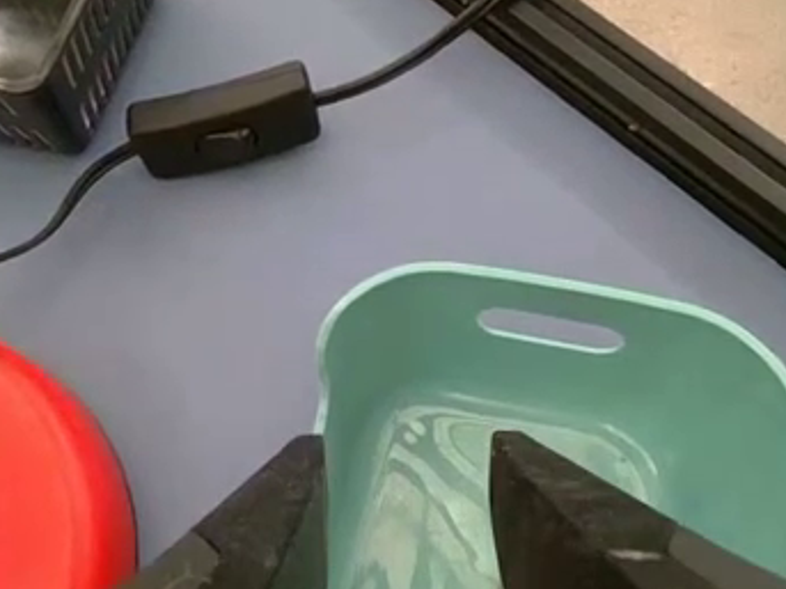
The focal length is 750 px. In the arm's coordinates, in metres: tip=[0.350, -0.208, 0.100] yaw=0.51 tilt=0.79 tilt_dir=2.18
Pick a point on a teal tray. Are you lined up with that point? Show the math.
Teal tray: at (649, 390)
Going straight down, the gripper lands at: (417, 579)
Gap right in the picture ≈ 0.061 m
Gap up in the picture ≈ 0.041 m
Picture right, in the arm's axes = (cos(yaw), sin(yaw)) = (cos(0.51), sin(0.51)) = (0.873, 0.488)
Picture up, in the arm's axes = (-sin(yaw), cos(yaw)) = (-0.488, 0.873)
Move = gap right * picture right + gap up * picture up = 0.061 * (0.873, 0.488) + 0.041 * (-0.488, 0.873) = (0.033, 0.066) m
Target = tip + move = (0.350, -0.208) + (0.033, 0.066) = (0.383, -0.142) m
Distance to move = sqrt(0.033^2 + 0.066^2) = 0.074 m
Lined up (within 0.02 m)? 0.074 >= 0.02, so no
